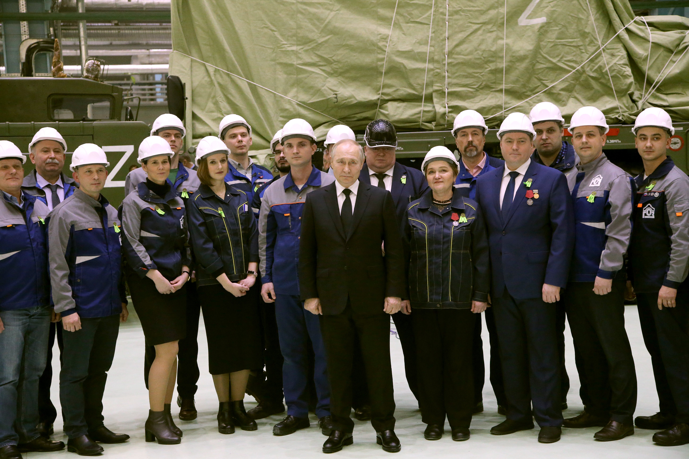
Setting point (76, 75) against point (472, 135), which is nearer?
point (472, 135)

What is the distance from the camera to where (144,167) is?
3.72 metres

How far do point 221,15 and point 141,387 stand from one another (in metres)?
3.89

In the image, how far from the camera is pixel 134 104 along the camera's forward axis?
14.8 metres

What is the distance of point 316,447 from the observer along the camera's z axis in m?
3.54

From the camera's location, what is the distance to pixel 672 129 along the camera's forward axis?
3.55 meters

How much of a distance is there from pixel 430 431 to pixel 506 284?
0.97m

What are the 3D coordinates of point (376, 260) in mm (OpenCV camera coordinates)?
(177, 175, 3469)

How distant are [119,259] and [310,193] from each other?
1.19 m

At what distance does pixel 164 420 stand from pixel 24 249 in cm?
128

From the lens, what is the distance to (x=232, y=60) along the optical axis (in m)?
6.54

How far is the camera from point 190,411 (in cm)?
415

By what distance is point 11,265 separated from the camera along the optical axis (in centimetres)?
344

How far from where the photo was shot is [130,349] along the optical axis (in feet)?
20.0

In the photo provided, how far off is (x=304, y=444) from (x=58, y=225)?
1.87 m

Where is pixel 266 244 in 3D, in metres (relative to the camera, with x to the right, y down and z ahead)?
(-0.49, 0.09, 3.89)

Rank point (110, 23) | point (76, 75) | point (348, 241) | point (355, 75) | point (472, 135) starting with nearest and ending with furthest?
point (348, 241)
point (472, 135)
point (355, 75)
point (76, 75)
point (110, 23)

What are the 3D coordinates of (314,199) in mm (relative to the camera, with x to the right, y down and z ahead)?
(-172, -174, 3545)

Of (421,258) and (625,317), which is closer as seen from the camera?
(421,258)

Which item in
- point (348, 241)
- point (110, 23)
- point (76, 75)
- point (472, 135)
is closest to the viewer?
point (348, 241)

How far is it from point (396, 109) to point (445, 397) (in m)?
3.69

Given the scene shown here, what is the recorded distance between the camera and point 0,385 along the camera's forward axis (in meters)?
3.40
